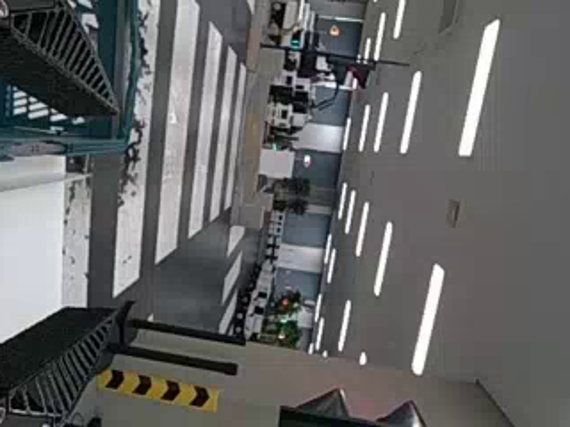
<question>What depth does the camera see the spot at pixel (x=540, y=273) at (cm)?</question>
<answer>Somewhere near 258.2 centimetres.</answer>
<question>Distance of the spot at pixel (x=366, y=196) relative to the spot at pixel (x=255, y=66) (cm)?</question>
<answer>Roughly 410.4 centimetres.</answer>
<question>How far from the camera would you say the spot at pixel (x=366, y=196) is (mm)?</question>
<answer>Close to 8935 millimetres.</answer>
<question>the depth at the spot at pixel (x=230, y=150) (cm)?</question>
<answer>I'd say 574.6 centimetres.</answer>
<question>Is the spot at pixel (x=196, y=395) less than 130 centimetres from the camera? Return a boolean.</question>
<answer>False</answer>
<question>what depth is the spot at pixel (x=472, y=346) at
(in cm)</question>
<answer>325.2 centimetres or so.</answer>
